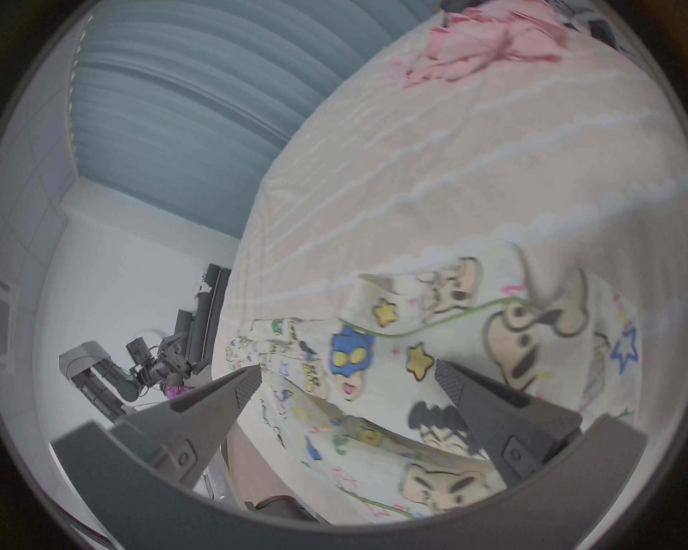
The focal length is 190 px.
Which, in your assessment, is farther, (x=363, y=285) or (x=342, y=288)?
(x=342, y=288)

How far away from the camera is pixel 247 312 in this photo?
0.481 m

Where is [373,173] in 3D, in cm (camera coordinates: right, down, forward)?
(4.2, -14.1, 23.7)

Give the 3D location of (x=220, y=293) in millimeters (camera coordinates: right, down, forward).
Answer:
(-1520, 225, 2034)

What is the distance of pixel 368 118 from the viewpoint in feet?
1.033

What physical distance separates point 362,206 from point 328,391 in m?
0.212

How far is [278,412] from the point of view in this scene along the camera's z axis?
0.673 ft

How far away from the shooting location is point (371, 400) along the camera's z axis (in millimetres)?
113

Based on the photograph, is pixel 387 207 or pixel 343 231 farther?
pixel 343 231

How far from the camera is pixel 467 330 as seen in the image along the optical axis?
8.4cm

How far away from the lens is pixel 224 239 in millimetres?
2204

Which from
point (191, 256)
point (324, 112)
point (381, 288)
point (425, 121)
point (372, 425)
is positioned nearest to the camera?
point (372, 425)

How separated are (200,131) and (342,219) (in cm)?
170.4

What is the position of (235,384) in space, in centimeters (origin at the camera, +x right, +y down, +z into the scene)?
(-4.8, 4.8, 6.8)

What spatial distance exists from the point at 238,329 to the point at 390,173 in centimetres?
57.8

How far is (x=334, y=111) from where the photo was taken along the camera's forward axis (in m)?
0.530

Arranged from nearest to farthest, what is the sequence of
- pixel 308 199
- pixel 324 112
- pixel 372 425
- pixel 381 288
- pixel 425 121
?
1. pixel 372 425
2. pixel 381 288
3. pixel 425 121
4. pixel 308 199
5. pixel 324 112

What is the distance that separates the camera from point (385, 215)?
0.645 feet

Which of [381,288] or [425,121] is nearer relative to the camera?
[381,288]

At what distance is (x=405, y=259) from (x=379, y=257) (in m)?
0.031

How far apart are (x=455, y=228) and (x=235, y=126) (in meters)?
1.660

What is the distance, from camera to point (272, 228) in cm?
53.7

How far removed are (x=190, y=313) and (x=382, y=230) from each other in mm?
2471
